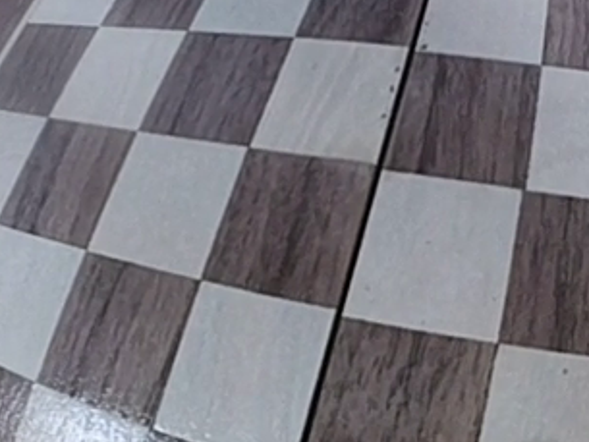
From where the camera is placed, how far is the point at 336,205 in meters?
0.128

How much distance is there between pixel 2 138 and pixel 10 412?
0.072m

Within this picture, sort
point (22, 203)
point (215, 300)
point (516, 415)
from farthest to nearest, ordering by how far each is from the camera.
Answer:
1. point (22, 203)
2. point (215, 300)
3. point (516, 415)

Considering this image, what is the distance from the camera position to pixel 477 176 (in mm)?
123

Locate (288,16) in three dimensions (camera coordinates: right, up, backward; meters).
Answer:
(-0.002, 0.049, -0.153)

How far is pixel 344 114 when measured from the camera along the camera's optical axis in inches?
5.38

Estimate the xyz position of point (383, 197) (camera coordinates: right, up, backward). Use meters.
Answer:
(0.017, 0.004, -0.126)

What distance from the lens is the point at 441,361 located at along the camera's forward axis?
0.110 m

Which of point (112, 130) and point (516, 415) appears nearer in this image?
point (516, 415)

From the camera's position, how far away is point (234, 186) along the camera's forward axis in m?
0.136

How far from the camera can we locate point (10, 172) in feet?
0.512

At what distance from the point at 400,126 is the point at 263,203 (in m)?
0.032

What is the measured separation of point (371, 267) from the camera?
4.75 inches

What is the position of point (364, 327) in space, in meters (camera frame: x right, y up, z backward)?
(0.012, -0.019, -0.116)

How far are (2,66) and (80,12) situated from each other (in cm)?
2.8

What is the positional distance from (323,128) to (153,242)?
0.141ft

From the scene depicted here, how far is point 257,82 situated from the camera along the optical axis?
14.7 cm

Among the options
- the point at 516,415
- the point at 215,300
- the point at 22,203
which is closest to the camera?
the point at 516,415

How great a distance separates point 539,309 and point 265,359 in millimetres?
50

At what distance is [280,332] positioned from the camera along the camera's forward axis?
12.0cm

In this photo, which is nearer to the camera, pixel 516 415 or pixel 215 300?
pixel 516 415

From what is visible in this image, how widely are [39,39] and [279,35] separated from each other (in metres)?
0.075

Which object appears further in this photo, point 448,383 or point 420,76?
point 420,76
